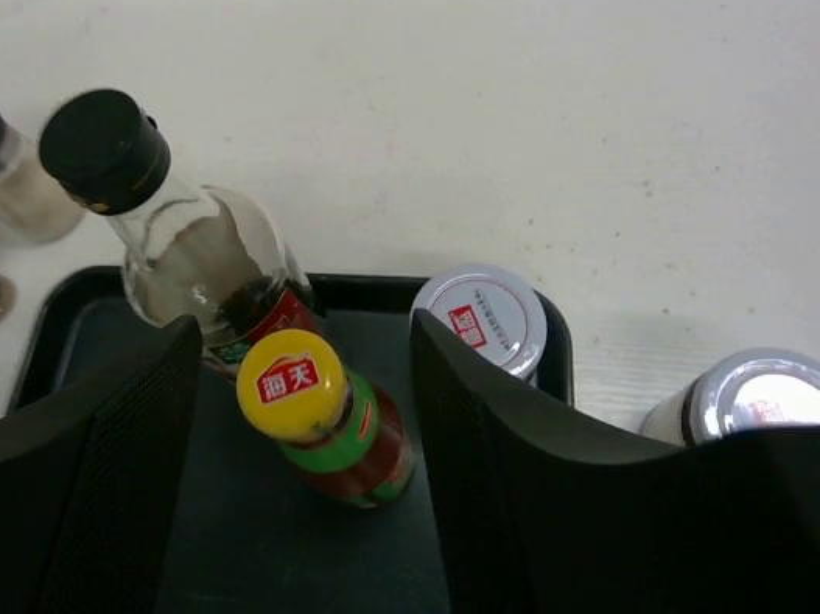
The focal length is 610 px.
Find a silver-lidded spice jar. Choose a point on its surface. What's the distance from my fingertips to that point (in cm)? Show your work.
Where the fingertips would meet: pixel (304, 325), depth: about 14.9 cm
Silver-lidded spice jar: pixel (494, 310), depth: about 28.1 cm
Ahead = object depth - fingertip depth = 28.1 - 14.9 = 13.2 cm
Right of the fingertips: about 8.3 cm
Down from the fingertips: about 1.0 cm
Total distance = sqrt(ahead^2 + right^2 + down^2) = sqrt(13.2^2 + 8.3^2 + 1.0^2) = 15.6 cm
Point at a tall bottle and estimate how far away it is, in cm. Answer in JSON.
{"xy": [206, 255], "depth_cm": 21.2}
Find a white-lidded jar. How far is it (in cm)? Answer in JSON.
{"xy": [763, 387], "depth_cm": 24.4}
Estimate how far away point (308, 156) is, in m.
0.459
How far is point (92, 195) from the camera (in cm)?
16.8
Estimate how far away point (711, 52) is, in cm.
43.0
